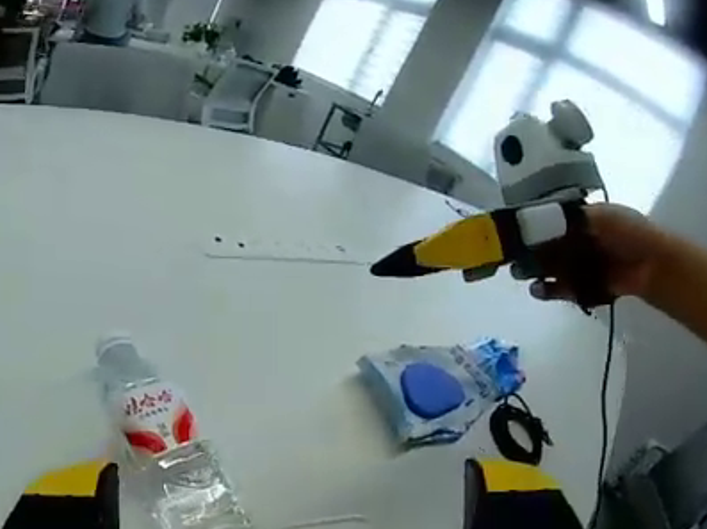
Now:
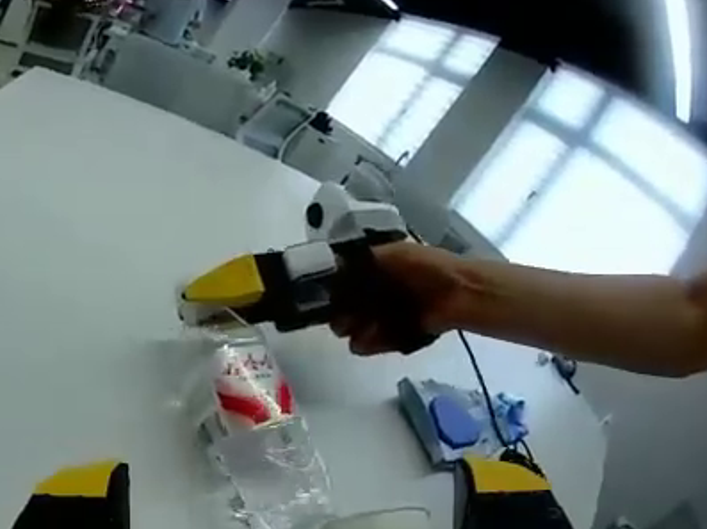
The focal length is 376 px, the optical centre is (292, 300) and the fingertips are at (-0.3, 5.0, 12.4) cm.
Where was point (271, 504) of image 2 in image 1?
[191, 526]
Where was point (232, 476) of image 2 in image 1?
[151, 502]
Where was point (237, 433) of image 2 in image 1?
[145, 464]
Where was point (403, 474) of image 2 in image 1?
[370, 457]
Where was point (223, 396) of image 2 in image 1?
[126, 433]
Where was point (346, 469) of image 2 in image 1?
[298, 465]
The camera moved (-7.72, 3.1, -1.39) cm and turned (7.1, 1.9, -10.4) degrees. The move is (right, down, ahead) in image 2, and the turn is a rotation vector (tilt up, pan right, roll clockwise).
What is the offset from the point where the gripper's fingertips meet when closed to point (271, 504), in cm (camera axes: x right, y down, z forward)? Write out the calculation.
Same point in image 1: (191, 526)
Lens distortion: too large to triangulate
Depth ≈ 18.9 cm
Right of the camera ≈ -1.2 cm
Down from the camera ≈ 11.6 cm
From the fingertips = (right, down, depth) − fingertips = (-1.2, 11.6, 18.9) − (-0.3, 5.0, 12.4) = (-0.9, 6.6, 6.5) cm
Is that point where the fingertips would close? no
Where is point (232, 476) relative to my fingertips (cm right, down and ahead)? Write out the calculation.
Same point in image 1: (151, 502)
Lens distortion: too large to triangulate
Depth ≈ 19.0 cm
Right of the camera ≈ -3.4 cm
Down from the camera ≈ 9.8 cm
From the fingertips = (right, down, depth) − fingertips = (-3.4, 9.8, 19.0) − (-0.3, 5.0, 12.4) = (-3.1, 4.8, 6.6) cm
Is that point where the fingertips would close? no
